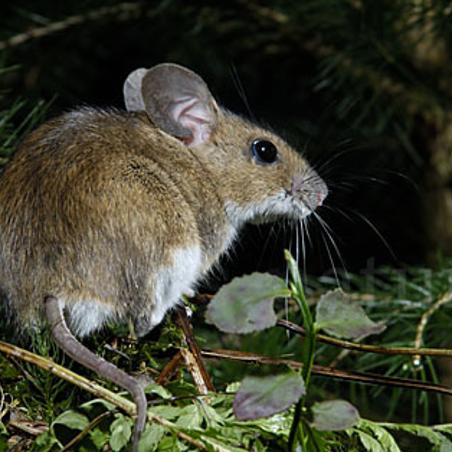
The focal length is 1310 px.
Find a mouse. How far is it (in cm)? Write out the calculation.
Position in the image: (133, 209)
Edge pixels: (0, 298), (265, 128)
Apparent size = √((265 - 0)² + (298 - 128)²) = 315 px
Real size ≈ 7.4 cm
Distance from the camera = focal length · real size / apparent size = 1310 · 7.4 / 315 = 30.8 cm
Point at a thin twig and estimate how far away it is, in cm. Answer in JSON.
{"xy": [423, 351], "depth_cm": 24.8}
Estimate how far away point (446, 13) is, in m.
0.371
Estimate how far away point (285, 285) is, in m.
0.224
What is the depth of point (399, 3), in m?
0.384
